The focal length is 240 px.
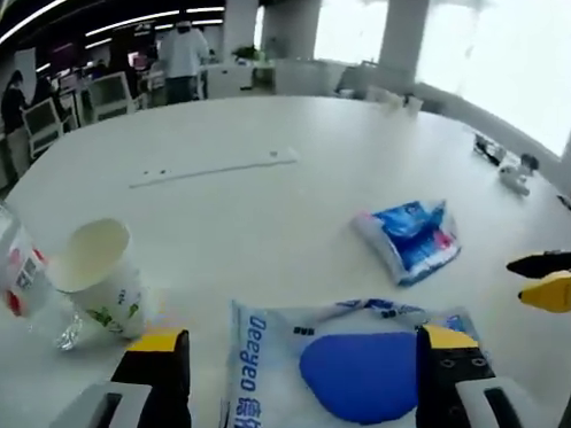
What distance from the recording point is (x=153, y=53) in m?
2.308

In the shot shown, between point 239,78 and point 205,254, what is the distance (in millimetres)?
3075

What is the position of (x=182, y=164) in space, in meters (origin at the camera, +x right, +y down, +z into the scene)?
(-0.179, -0.087, 0.391)

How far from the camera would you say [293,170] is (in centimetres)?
39.5

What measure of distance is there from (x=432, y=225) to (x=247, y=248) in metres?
0.232

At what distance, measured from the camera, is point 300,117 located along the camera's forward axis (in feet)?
2.175

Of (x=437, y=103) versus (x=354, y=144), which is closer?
(x=354, y=144)

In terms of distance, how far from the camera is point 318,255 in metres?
0.250

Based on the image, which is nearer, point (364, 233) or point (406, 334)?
point (406, 334)

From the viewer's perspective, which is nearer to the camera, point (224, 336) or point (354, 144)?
point (224, 336)

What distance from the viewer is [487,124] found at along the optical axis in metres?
1.461

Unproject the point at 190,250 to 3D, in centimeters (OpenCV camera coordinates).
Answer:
(-10.1, 3.8, 24.1)

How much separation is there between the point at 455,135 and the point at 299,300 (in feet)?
3.537

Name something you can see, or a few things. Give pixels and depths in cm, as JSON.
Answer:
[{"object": "table", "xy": [248, 210], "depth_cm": 30.1}]

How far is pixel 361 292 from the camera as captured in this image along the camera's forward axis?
21.4 centimetres

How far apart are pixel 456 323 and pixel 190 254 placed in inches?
10.76

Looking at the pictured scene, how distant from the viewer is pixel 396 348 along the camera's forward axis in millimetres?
156

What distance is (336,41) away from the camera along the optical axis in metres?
3.255
